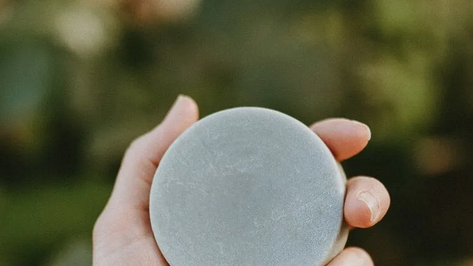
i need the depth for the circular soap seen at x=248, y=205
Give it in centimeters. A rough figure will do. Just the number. 35
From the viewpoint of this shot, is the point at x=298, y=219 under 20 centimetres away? No.
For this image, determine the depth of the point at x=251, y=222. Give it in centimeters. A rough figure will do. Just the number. 35
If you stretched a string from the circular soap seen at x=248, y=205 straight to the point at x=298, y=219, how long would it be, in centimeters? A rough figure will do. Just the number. 2
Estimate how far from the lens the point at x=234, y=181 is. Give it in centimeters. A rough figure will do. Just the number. 35
